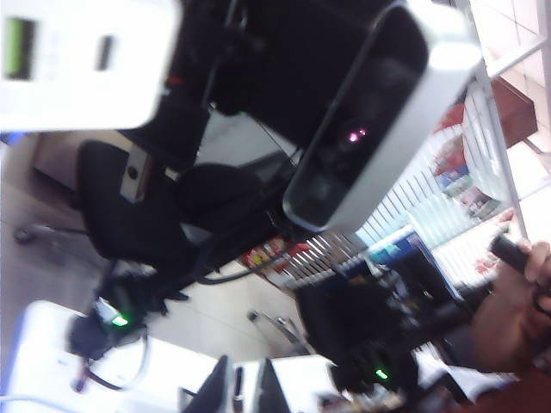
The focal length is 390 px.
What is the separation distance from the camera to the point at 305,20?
0.13m

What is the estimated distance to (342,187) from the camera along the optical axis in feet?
0.39

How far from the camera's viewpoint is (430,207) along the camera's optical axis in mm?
2570

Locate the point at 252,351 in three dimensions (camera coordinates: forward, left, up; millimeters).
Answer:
(2016, 156, -742)

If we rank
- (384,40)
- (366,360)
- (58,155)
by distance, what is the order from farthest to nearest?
(58,155) → (366,360) → (384,40)

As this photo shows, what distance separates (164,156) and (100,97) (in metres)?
0.07

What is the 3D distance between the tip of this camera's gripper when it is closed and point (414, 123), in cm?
7.5

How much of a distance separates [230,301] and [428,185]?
1389 millimetres

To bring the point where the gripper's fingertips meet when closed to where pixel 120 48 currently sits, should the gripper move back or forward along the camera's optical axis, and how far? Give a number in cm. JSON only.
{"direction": "back", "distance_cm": 1.9}

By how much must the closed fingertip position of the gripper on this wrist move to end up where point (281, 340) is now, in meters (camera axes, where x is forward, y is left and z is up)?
(2.218, 0.002, -0.748)

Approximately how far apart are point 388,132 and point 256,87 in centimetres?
6.2

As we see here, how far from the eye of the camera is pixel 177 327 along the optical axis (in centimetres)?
167.6

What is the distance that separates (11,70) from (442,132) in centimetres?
235.8

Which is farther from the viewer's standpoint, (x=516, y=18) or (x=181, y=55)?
(x=516, y=18)

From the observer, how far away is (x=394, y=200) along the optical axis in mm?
2464

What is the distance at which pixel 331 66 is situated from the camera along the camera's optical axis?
137 millimetres

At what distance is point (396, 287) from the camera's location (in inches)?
92.65

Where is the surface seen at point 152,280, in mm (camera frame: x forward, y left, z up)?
(500, 166, -94)

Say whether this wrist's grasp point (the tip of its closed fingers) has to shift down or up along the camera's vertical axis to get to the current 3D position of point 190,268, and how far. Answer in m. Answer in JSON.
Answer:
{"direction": "down", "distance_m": 0.040}

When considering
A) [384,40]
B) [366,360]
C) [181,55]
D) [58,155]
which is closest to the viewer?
[384,40]

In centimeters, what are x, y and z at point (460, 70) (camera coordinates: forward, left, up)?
(10.1, -4.5, 3.5)

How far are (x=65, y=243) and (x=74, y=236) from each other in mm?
45

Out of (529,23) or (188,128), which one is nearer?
(188,128)

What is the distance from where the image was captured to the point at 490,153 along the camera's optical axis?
2.36m

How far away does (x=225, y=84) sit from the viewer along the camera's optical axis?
146mm

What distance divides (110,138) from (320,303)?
1.26 m

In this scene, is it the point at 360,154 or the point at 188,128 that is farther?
the point at 188,128
